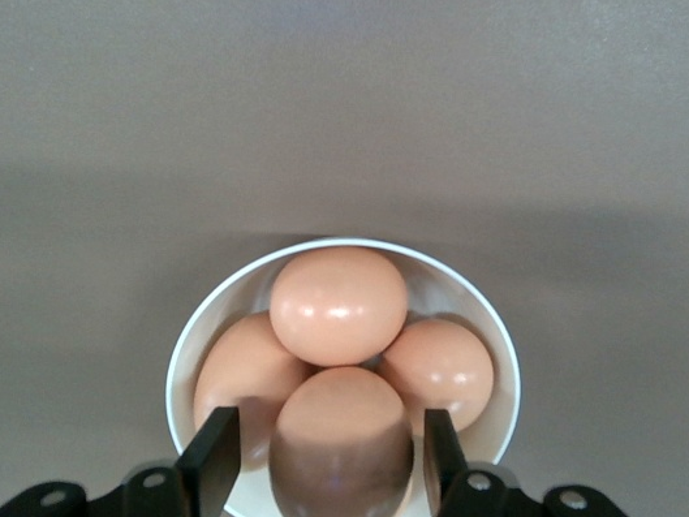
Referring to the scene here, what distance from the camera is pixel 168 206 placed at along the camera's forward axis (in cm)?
19.3

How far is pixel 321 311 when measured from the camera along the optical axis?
154 millimetres

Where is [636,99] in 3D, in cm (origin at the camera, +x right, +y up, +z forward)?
(11.0, 6.0, 18.2)

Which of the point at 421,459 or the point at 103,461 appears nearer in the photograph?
the point at 421,459

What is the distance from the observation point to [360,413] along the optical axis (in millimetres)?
142

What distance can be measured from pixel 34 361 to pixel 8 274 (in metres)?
0.04

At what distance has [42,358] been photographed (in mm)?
211

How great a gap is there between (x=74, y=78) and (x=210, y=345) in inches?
4.14

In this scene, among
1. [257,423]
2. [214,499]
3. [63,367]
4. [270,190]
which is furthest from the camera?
[63,367]

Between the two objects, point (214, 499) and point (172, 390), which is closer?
point (214, 499)

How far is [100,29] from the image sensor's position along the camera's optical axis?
17.4 cm

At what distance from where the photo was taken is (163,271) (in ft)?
0.66

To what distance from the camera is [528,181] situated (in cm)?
19.1

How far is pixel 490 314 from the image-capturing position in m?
0.16

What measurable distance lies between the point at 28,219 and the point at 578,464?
0.844 feet

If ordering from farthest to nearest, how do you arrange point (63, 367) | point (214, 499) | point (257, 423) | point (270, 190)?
point (63, 367) > point (270, 190) > point (257, 423) > point (214, 499)

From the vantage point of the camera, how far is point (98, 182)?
0.623ft

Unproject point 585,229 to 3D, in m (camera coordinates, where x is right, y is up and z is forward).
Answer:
(0.097, 0.011, 0.197)

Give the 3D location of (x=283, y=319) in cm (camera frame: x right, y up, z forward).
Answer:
(-1.9, -1.9, 15.7)

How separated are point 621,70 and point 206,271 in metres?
0.17

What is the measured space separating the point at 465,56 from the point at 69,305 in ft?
0.59

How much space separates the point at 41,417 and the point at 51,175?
10.5cm
